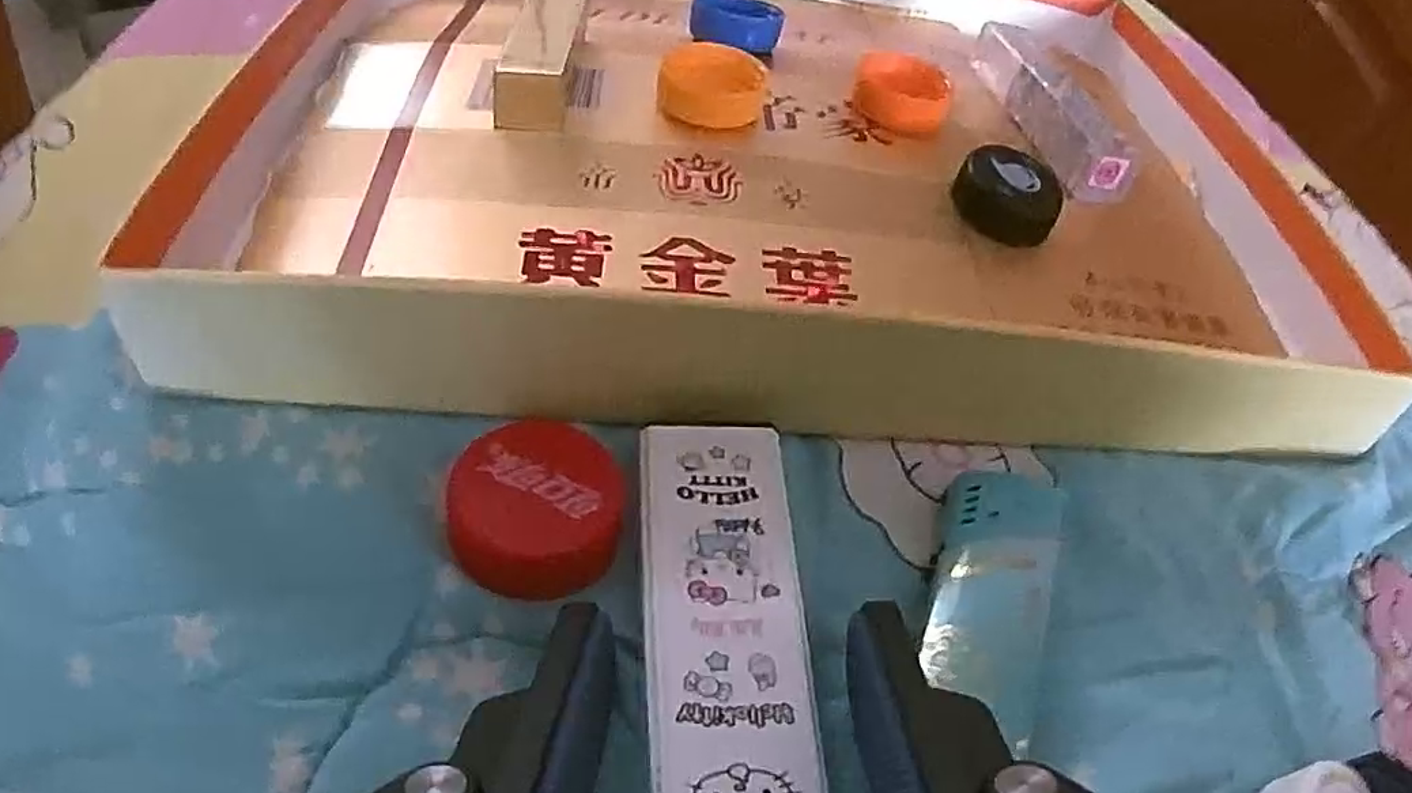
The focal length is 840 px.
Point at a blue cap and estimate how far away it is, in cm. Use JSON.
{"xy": [737, 22], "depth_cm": 24.1}
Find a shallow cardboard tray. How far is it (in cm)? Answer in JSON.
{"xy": [744, 366], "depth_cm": 14.3}
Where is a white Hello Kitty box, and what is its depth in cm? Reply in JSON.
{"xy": [737, 659], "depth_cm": 11.9}
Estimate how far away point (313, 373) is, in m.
0.14
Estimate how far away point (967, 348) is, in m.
0.14
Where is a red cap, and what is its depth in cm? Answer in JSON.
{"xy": [536, 505], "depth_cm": 12.9}
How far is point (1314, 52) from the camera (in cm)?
55.2
